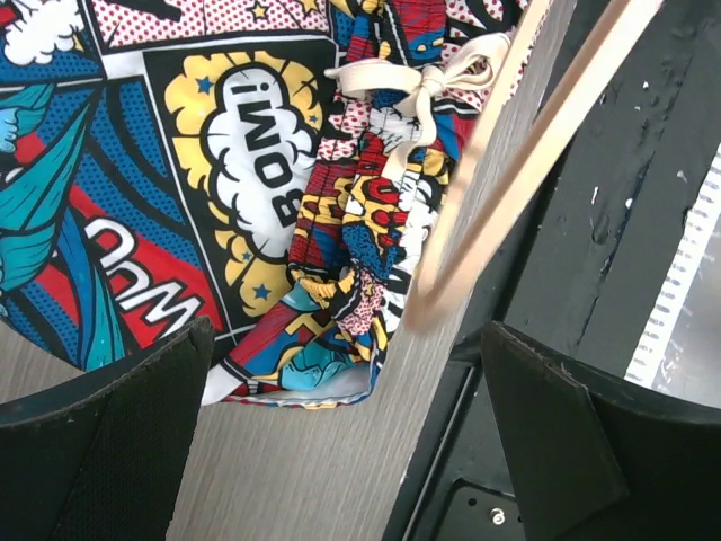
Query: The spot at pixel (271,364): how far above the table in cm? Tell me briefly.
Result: Its height is 3.7 cm.
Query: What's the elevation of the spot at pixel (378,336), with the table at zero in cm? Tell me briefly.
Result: It's 4.9 cm up.
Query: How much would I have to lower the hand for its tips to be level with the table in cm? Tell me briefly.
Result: The tips are 16.2 cm up.
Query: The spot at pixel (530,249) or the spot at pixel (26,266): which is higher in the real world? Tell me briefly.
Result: It's the spot at pixel (26,266).
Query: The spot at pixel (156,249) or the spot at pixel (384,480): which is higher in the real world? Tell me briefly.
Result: The spot at pixel (156,249) is higher.
